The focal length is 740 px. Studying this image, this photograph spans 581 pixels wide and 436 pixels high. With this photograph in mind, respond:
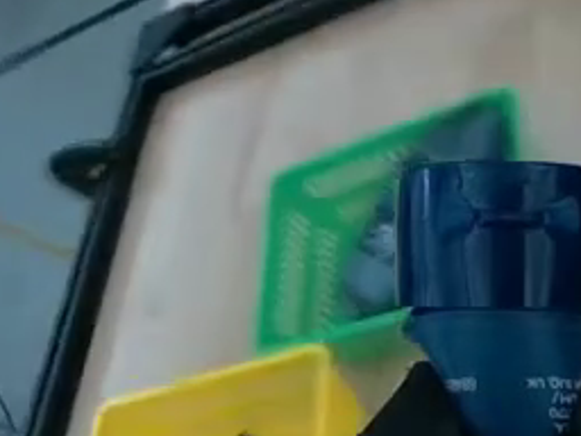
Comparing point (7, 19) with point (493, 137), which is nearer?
point (493, 137)

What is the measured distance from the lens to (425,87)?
462 millimetres

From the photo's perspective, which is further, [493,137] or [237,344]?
[237,344]

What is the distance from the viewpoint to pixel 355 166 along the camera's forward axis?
400 millimetres

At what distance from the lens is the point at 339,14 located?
0.556m

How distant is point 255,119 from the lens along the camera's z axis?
56.2 centimetres

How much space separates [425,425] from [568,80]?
35.9 cm

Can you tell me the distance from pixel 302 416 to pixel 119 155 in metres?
0.319

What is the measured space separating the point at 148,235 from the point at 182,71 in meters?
0.151

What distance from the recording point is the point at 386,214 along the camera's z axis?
330 millimetres

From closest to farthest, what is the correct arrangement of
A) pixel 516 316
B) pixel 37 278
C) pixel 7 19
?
pixel 516 316, pixel 37 278, pixel 7 19

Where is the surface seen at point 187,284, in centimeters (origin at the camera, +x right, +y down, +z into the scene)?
(-6.7, 4.6, 52.0)

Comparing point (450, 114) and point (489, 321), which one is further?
point (450, 114)

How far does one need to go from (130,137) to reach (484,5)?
0.314m

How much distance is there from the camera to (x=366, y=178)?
1.312 ft

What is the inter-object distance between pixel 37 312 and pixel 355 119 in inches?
74.72

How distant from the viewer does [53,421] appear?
0.524m

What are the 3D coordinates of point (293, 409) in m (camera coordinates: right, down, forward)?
(0.003, 0.098, 0.379)

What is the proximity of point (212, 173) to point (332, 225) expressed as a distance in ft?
0.522

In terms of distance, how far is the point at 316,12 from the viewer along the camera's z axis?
561 mm

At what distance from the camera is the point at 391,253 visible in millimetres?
321

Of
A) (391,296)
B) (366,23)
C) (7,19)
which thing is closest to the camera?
(391,296)

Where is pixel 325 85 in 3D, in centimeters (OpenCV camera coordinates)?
(2.7, -9.3, 52.8)
